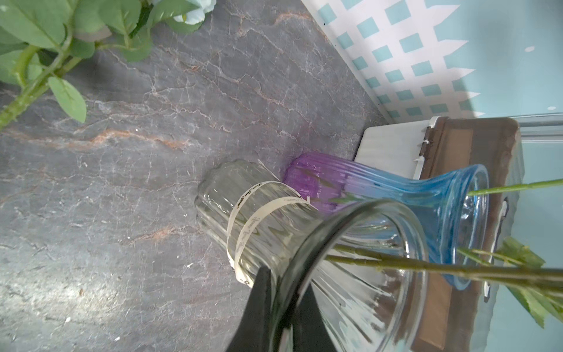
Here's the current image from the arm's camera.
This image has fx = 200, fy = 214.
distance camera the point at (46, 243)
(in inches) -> The depth is 7.2in.
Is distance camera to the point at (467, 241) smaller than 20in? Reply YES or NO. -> YES.
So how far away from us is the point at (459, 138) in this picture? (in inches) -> Estimated at 11.8in.
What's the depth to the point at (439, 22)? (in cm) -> That's 30.2cm.
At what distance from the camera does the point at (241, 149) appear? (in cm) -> The camera is 28.2cm from the point at (241, 149).
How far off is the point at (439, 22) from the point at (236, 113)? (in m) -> About 0.338m.
